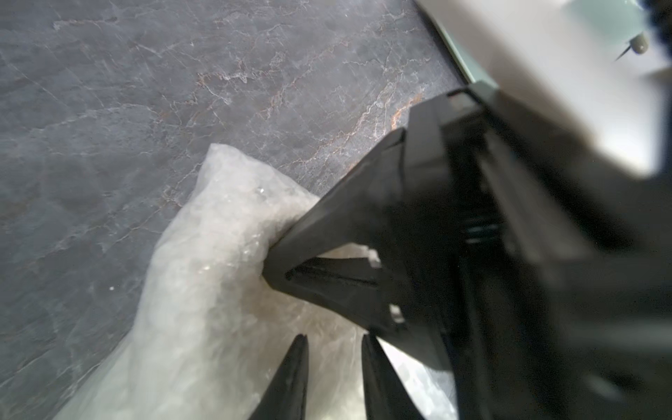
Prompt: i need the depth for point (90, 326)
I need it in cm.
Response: 12.9 centimetres or so.

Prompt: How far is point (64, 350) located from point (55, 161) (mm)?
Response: It's about 97 millimetres.

